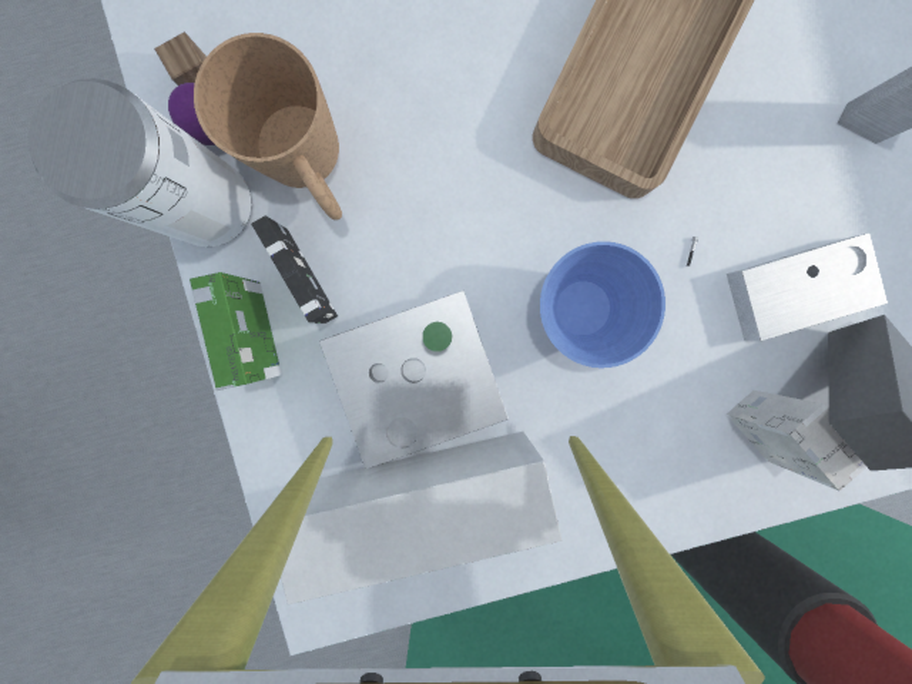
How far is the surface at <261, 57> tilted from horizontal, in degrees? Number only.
84
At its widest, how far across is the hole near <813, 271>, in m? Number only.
0.01
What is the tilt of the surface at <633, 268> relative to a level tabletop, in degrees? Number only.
66
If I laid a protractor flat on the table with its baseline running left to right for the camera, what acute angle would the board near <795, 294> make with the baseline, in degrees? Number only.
17
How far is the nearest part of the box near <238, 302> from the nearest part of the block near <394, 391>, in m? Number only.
0.05
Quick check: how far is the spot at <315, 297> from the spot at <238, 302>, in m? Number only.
0.06
